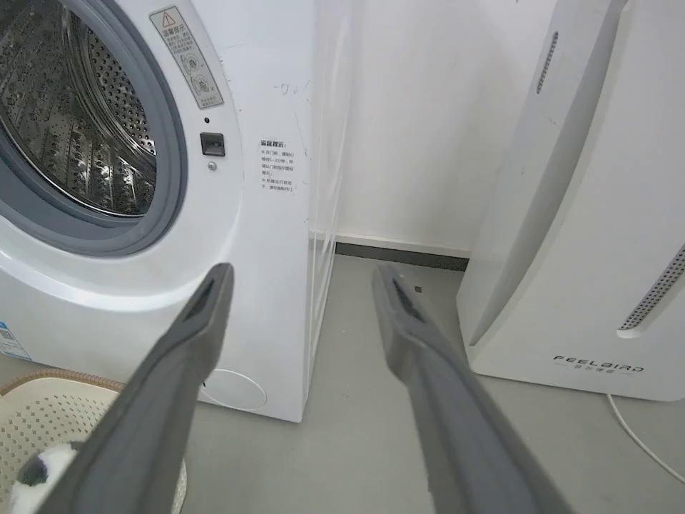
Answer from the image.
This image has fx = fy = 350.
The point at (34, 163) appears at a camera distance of 46.6 centimeters.
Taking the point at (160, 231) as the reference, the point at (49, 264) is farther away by 6.4 centimeters.
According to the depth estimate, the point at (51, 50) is 55.7 centimeters from the camera.
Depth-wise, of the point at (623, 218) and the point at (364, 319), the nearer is the point at (623, 218).
